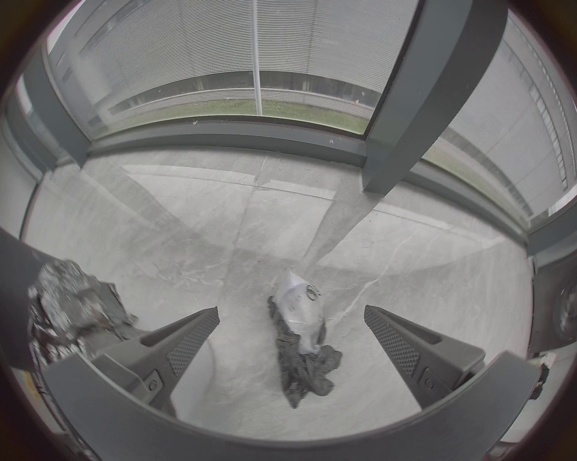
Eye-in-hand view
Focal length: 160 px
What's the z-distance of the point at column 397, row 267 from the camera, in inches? 15.5 in
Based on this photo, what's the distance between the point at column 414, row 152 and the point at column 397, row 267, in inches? 13.1 in
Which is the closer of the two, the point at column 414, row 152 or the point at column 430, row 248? The point at column 414, row 152
